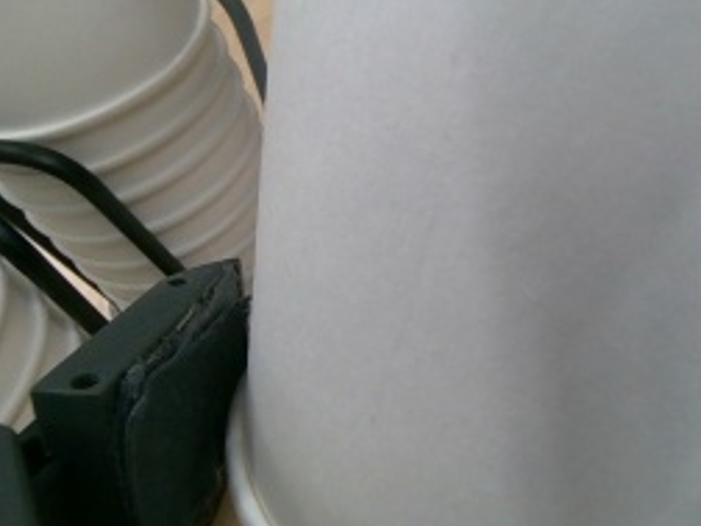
In the real scene, pixel <146, 171> and the cup at <579, 265> are separated by 167 mm, point to point.
The range from the camera to the cup at <579, 265> is 49 mm.
The image puts pixel <4, 354> at a depth of 162 mm.
Pixel <699, 90> lies at roughly 43 mm from the camera.
The range from the camera to pixel <115, 57> is 174 mm.
Comparing pixel <624, 15> and pixel <146, 171>, the smaller distance from the camera belongs to pixel <624, 15>.
The camera sees pixel <198, 154> at a depth of 203 mm.
The depth of pixel <62, 499> is 72 mm.
